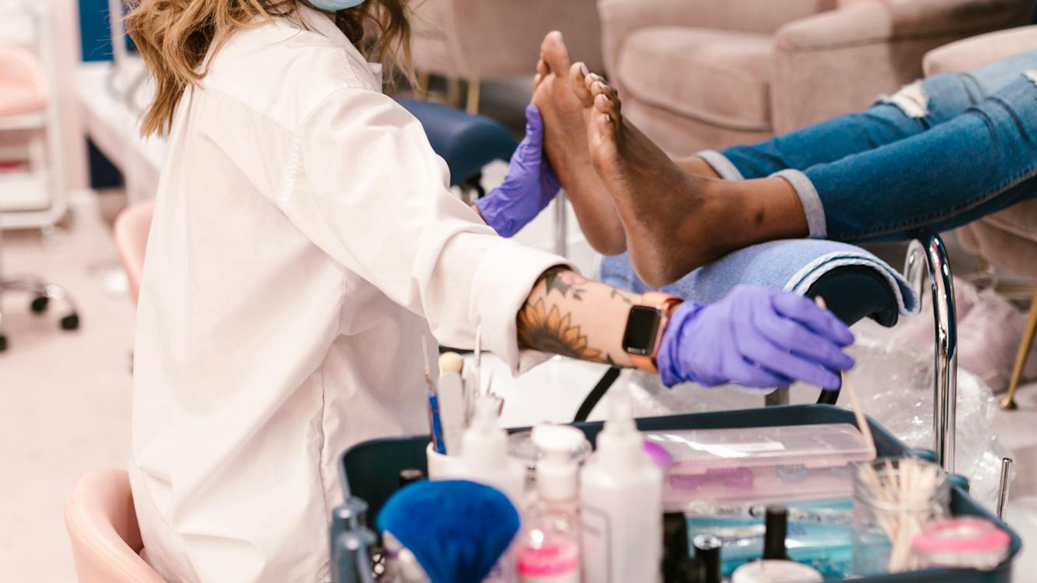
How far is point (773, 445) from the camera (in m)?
0.881
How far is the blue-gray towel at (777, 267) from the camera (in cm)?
141.2
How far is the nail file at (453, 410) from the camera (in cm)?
82.8
